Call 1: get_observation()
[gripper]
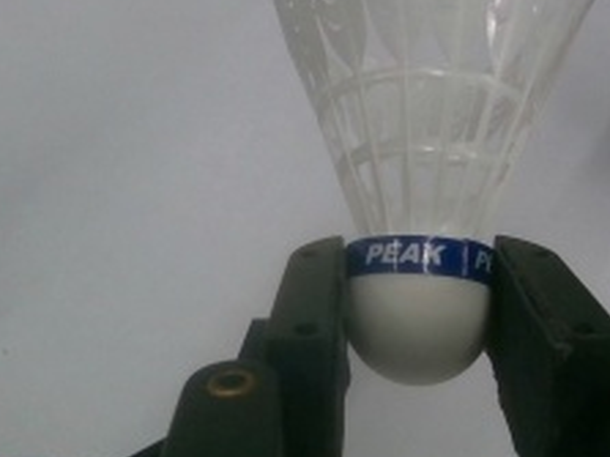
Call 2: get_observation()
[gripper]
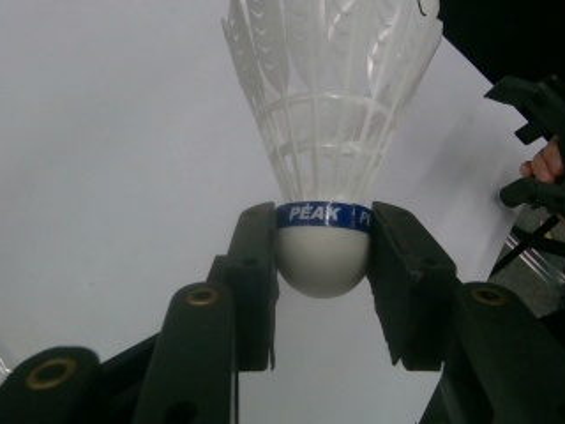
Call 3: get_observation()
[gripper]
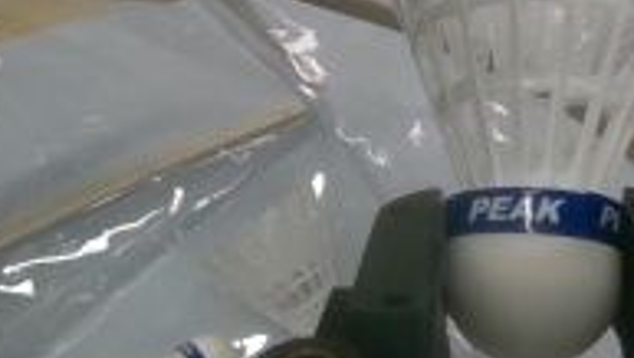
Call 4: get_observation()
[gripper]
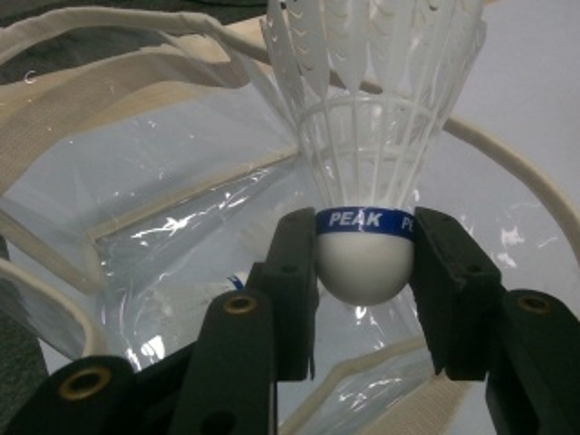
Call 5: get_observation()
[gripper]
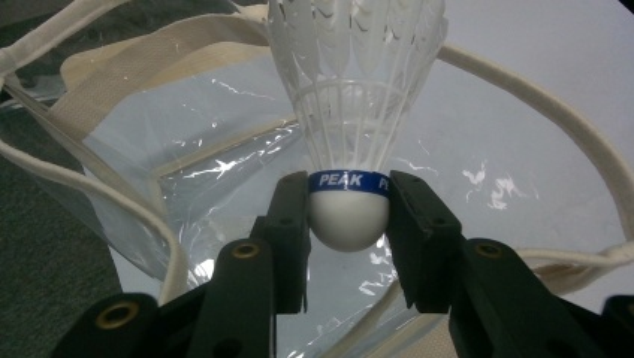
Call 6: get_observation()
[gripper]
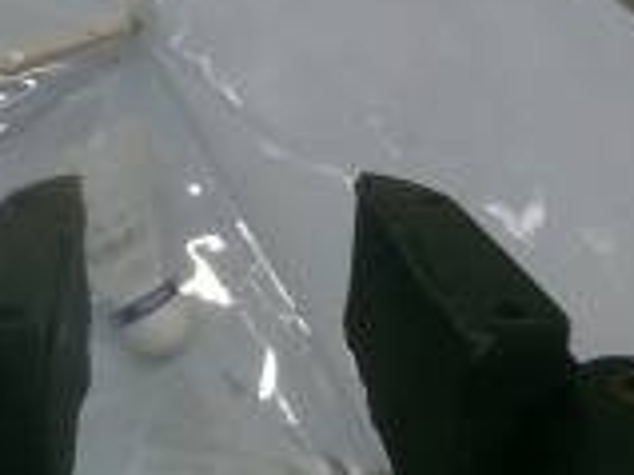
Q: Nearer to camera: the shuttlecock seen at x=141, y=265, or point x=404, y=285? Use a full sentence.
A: Between point x=404, y=285 and the shuttlecock seen at x=141, y=265, the nearer to the camera turns out to be point x=404, y=285.
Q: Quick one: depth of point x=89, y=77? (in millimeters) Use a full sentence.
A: The camera sees point x=89, y=77 at a depth of 340 millimetres.
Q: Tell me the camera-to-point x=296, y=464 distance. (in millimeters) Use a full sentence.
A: In camera coordinates, point x=296, y=464 has a depth of 317 millimetres.
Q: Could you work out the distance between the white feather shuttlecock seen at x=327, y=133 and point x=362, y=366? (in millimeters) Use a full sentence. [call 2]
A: Measured point to point, the white feather shuttlecock seen at x=327, y=133 and point x=362, y=366 are 254 millimetres apart.
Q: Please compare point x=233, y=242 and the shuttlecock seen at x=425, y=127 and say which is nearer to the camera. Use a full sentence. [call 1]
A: Between point x=233, y=242 and the shuttlecock seen at x=425, y=127, the one more in the foreground is the shuttlecock seen at x=425, y=127.
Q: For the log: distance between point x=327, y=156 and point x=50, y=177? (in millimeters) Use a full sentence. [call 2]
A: A string stretched from point x=327, y=156 to point x=50, y=177 would measure 237 millimetres.
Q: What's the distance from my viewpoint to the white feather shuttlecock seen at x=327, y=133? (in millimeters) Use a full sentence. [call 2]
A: The z-distance from the camera to the white feather shuttlecock seen at x=327, y=133 is 92 millimetres.
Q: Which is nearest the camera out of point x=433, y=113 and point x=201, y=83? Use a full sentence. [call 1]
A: From the camera's viewpoint, the closer of point x=433, y=113 and point x=201, y=83 is point x=433, y=113.
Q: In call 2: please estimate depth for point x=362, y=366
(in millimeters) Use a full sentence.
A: The camera is separated from point x=362, y=366 by 298 millimetres.
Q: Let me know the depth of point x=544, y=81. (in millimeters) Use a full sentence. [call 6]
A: The distance between the lens and point x=544, y=81 is 428 millimetres.
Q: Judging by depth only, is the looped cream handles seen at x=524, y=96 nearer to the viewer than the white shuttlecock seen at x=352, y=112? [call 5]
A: no
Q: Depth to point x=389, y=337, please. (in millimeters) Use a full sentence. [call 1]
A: The z-distance from the camera to point x=389, y=337 is 94 millimetres.
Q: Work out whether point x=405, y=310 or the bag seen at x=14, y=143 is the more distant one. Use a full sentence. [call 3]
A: Depth comparison of point x=405, y=310 and the bag seen at x=14, y=143: the farther is the bag seen at x=14, y=143.
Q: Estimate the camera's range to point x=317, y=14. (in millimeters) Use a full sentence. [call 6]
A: From the lens, point x=317, y=14 is about 396 millimetres away.
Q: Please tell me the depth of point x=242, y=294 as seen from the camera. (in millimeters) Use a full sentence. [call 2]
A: Point x=242, y=294 has a depth from the camera of 76 millimetres.
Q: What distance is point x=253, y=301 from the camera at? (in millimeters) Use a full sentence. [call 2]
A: Point x=253, y=301 sits 76 millimetres from the camera.
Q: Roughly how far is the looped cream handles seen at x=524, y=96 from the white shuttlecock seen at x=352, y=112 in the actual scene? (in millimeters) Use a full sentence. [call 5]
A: Between the looped cream handles seen at x=524, y=96 and the white shuttlecock seen at x=352, y=112, the distance is 99 millimetres.
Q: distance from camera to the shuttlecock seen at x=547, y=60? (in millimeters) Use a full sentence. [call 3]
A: The shuttlecock seen at x=547, y=60 sits 90 millimetres from the camera.
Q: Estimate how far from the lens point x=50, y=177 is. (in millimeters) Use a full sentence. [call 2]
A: Point x=50, y=177 appears at a camera distance of 259 millimetres.
